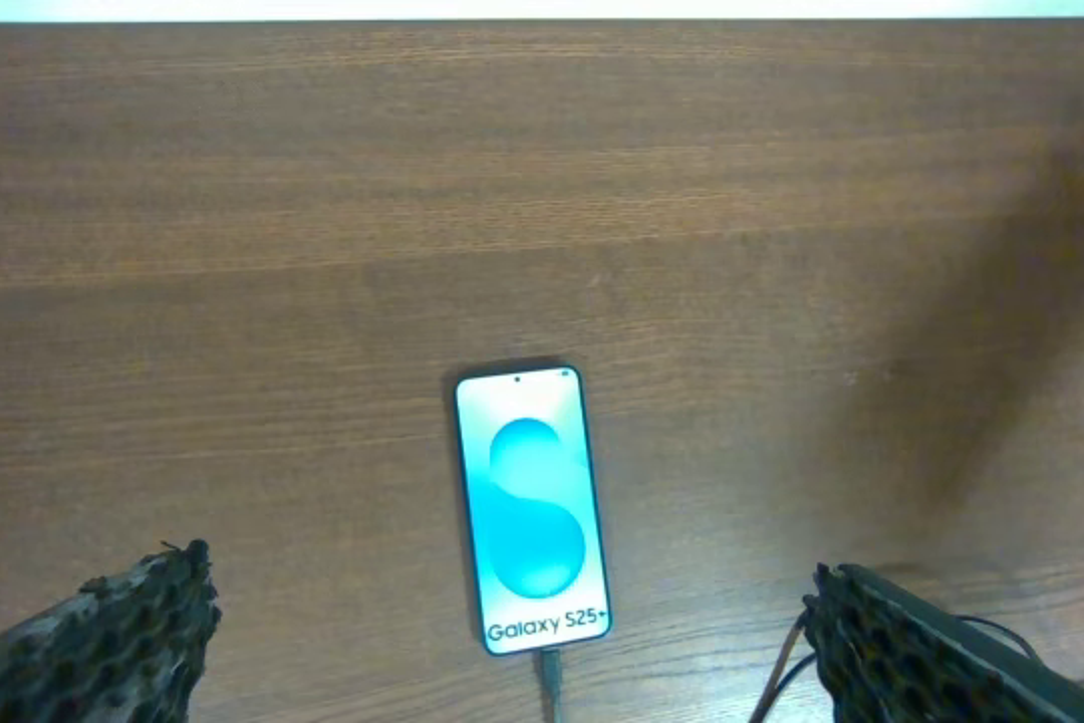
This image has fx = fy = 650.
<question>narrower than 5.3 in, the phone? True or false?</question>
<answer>true</answer>
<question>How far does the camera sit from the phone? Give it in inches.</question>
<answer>Close to 14.9 in.</answer>
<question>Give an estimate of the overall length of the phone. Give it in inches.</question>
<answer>About 6.2 in, I think.</answer>
